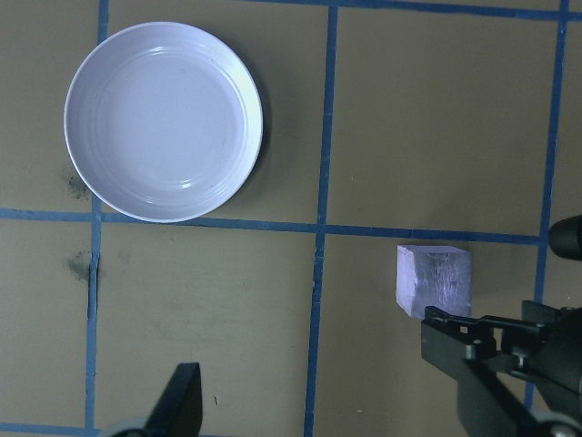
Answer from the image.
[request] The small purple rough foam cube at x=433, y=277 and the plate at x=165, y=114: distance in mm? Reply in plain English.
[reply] About 317 millimetres, straight-line.
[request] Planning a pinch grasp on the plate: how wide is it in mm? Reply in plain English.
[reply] 199 millimetres or so.
